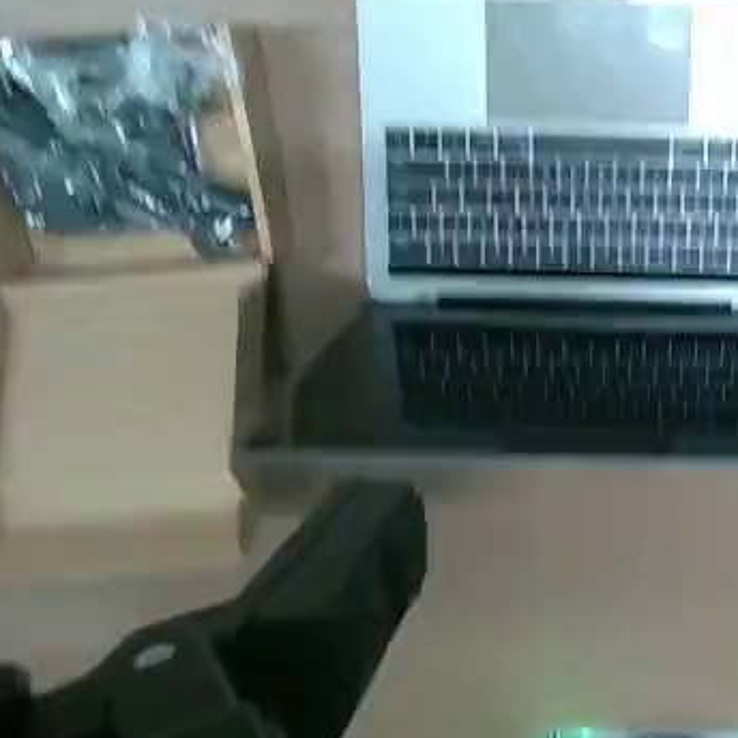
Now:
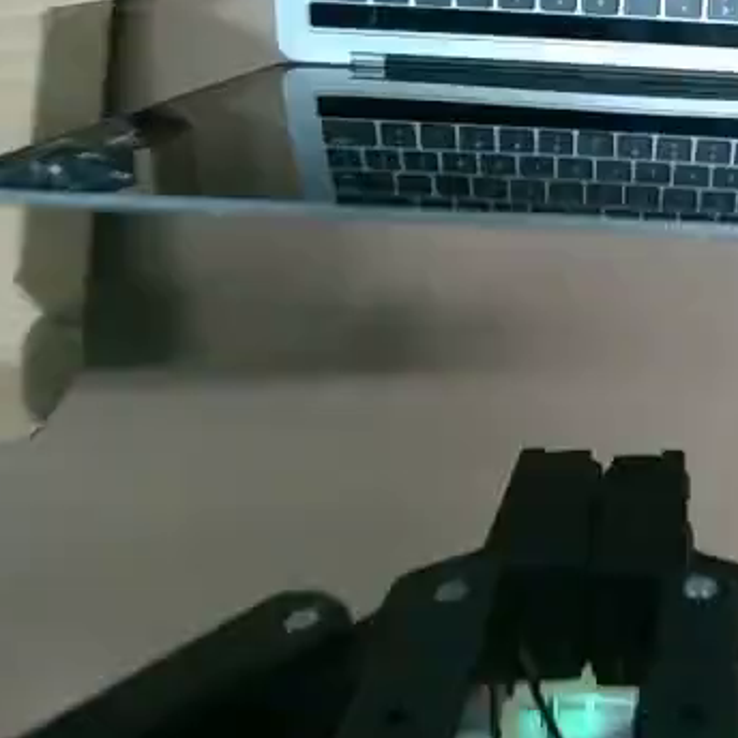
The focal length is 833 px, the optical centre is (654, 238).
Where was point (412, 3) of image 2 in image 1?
[456, 264]
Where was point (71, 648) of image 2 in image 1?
hidden
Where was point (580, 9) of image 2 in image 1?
[565, 266]
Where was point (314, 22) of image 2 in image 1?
[391, 276]
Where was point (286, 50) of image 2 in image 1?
[372, 294]
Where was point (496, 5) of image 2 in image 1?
[511, 265]
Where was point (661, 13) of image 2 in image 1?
[619, 267]
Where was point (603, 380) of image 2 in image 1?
[588, 502]
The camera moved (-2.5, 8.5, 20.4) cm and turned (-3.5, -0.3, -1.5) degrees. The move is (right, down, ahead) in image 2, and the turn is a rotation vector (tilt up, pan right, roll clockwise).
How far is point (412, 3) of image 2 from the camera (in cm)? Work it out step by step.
Same point in image 1: (456, 264)
Lens distortion: small
Corrected for the turn = (456, 264) rotated by (3.5, 0.3, 1.5) degrees = (461, 208)
Shift in y = 208 - 3 = 205 px
Pixels from centre = 208 - 238 = -30 px
Depth = (focal length * move down - pixels from centre * move ahead) / shift = (833 * 8.5 - (-30) * 20.4) / 205 = (7080.5 - (-612)) / 205 = 7692.5 / 205 = 37.5 cm
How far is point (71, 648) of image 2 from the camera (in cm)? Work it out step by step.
Same point in image 1: hidden, so can't triangulate
Estimated depth ~ 47.6 cm
